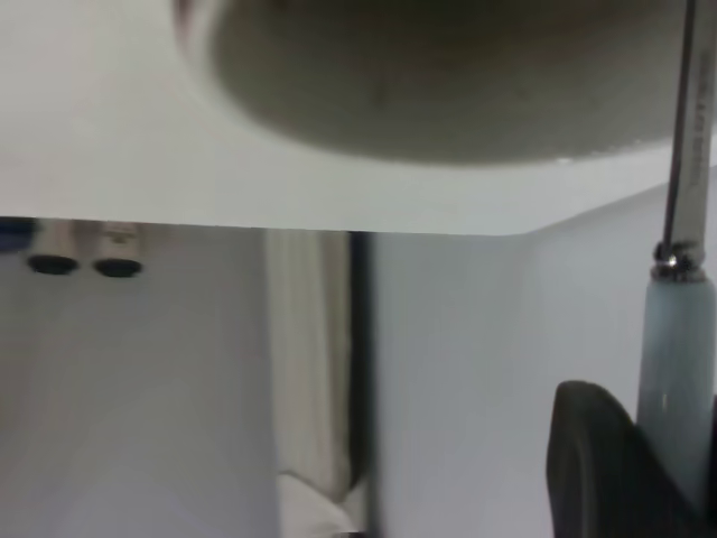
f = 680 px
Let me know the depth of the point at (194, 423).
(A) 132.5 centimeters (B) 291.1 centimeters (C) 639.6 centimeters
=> (A) 132.5 centimeters
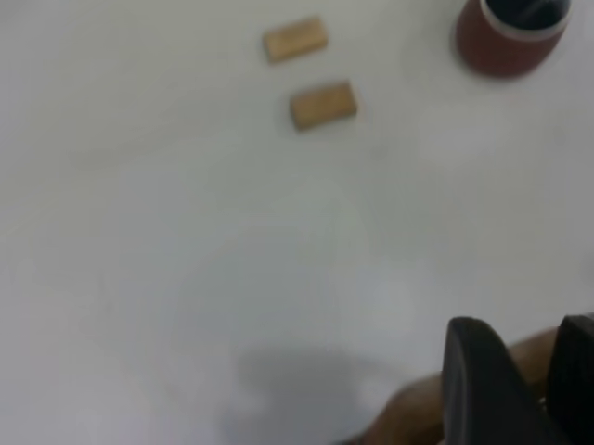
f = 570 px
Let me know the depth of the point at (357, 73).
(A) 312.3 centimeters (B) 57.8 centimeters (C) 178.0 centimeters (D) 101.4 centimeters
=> (B) 57.8 centimeters
